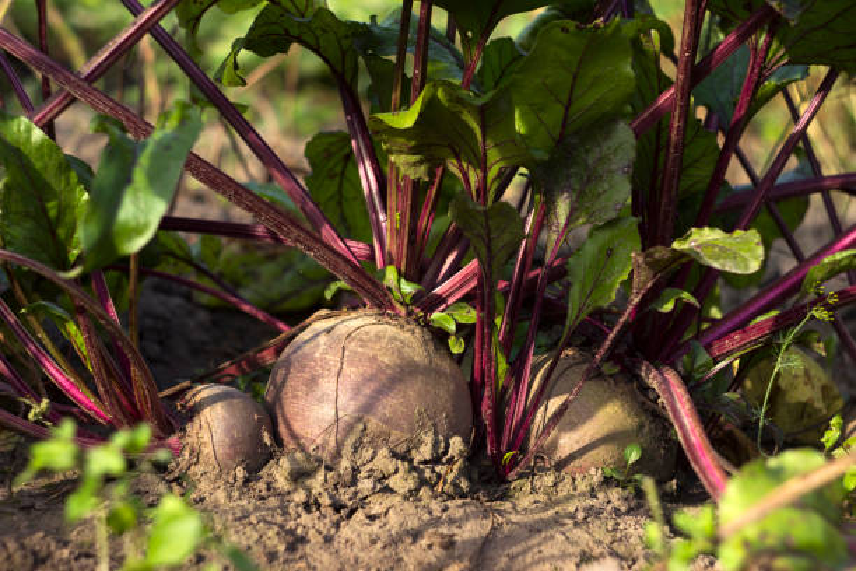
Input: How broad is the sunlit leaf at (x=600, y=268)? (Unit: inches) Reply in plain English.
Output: Measured across, the sunlit leaf at (x=600, y=268) comes to 1 inch.
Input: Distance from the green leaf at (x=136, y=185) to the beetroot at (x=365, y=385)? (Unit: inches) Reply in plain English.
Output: The vector from the beetroot at (x=365, y=385) to the green leaf at (x=136, y=185) has a length of 6 inches.
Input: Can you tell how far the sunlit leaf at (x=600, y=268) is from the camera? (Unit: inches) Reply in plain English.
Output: From where the picture was taken, the sunlit leaf at (x=600, y=268) is about 21 inches away.
